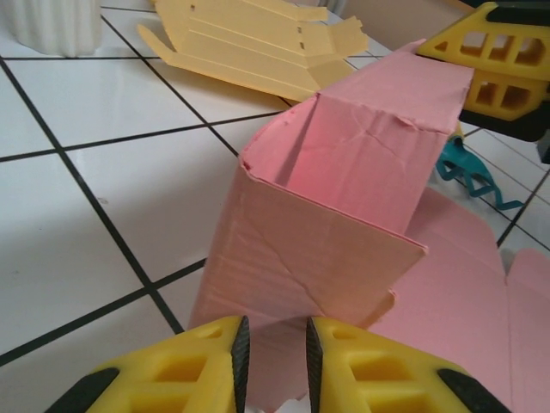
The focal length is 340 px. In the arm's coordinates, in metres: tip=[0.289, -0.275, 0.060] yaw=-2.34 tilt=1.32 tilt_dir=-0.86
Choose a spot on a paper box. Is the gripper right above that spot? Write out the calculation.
Paper box: at (331, 178)
Going straight down, the gripper lands at: (278, 332)
Error right in the image ≈ 0.005 m
Error up in the image ≈ 0.032 m
Image right, in the arm's axes = (cos(yaw), sin(yaw)) = (cos(-2.34), sin(-2.34)) = (-0.696, -0.718)
Image up, in the arm's axes = (-sin(yaw), cos(yaw)) = (0.718, -0.696)
Move = error right * image right + error up * image up = 0.005 * (-0.696, -0.718) + 0.032 * (0.718, -0.696) = (0.019, -0.026) m
New position = tip + move = (0.289, -0.275) + (0.019, -0.026) = (0.308, -0.301) m
Length of the move = sqrt(0.019^2 + (-0.026)^2) = 0.032 m
Lined up (within 0.02 m)? 0.032 >= 0.02, so no
